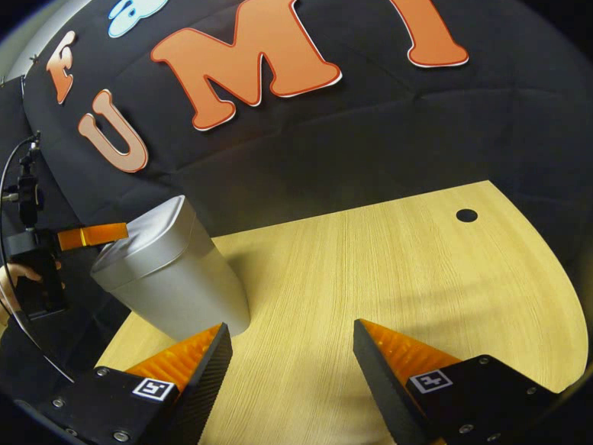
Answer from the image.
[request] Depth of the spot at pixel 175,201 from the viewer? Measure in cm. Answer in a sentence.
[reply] From where the picture was taken, the spot at pixel 175,201 is about 41.8 cm away.
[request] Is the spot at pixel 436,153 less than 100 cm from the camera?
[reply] Yes
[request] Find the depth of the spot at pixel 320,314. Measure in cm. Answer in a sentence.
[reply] Measured from the camera, the spot at pixel 320,314 is 39.9 cm away.
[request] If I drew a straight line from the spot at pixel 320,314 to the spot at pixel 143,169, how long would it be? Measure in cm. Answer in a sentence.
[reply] From the spot at pixel 320,314 to the spot at pixel 143,169 it is 63.9 cm.
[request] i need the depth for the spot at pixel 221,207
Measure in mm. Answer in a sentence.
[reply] The distance between the lens and the spot at pixel 221,207 is 674 mm.
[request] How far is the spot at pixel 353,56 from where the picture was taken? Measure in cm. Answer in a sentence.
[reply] The spot at pixel 353,56 sits 37.4 cm from the camera.
